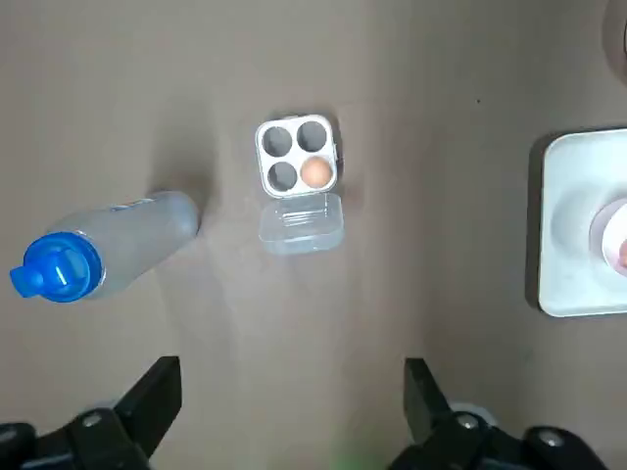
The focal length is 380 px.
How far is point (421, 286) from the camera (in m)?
0.57
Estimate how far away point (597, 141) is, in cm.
51.3
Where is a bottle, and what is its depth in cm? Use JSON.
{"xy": [94, 252], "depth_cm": 33.9}
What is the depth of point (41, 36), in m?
0.52
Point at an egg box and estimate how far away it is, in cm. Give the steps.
Pixel: (304, 222)
Opposite edges: (264, 188), (336, 181)
Span in the image = √((336 − 264)² + (188 − 181)²) = 72 px
Actual span ≈ 10.0 cm
Depth = focal length × actual span ÷ span in the image = 380 × 10.0 ÷ 72 = 52.8 cm
